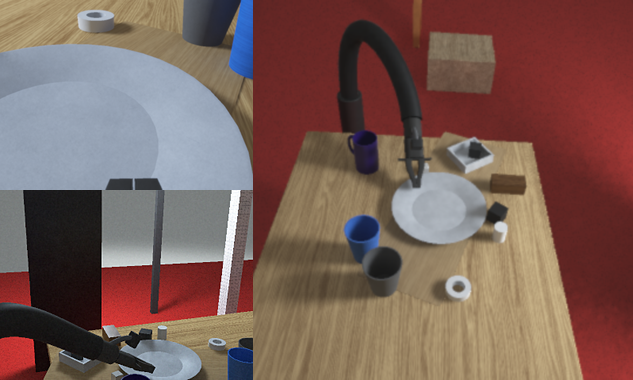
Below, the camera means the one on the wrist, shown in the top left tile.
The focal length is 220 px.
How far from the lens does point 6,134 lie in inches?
6.61

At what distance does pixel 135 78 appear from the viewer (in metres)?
0.23

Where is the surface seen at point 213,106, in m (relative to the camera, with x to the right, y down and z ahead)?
(0.072, 0.009, 0.177)

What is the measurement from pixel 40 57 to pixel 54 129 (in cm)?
10.6

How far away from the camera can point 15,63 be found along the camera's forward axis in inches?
9.19

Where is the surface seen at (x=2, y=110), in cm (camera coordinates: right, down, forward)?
(-10.5, 1.3, 19.0)

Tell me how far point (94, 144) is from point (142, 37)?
229mm

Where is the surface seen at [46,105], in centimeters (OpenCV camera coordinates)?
(-7.1, 0.9, 19.7)

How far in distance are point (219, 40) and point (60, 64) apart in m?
0.23

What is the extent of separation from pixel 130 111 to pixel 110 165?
0.06 m

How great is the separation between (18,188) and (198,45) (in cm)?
28.9

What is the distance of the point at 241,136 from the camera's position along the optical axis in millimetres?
148

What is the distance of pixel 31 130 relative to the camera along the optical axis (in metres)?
0.17

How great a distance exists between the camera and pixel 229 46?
1.068 feet

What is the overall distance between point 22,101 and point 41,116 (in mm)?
30

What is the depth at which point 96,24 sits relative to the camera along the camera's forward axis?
34.6cm

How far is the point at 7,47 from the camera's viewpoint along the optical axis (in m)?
0.30

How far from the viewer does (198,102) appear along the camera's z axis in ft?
0.60

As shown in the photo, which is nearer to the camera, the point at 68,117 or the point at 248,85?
the point at 68,117
